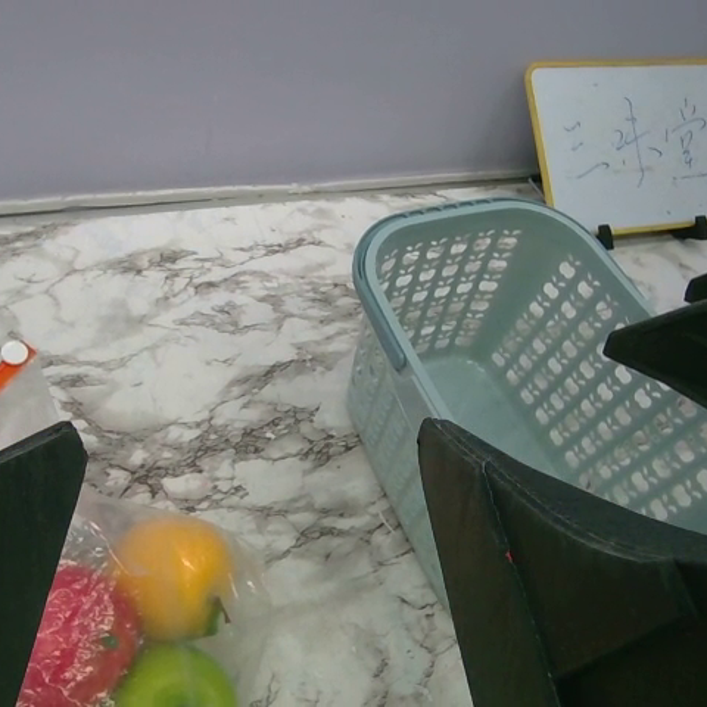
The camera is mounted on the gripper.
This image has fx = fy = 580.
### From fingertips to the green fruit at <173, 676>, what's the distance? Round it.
The gap between the jaw tips and the green fruit at <173, 676> is about 0.24 m.

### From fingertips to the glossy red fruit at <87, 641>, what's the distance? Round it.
The gap between the jaw tips and the glossy red fruit at <87, 641> is about 0.22 m.

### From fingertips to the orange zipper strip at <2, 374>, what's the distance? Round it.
The gap between the jaw tips and the orange zipper strip at <2, 374> is about 0.25 m.

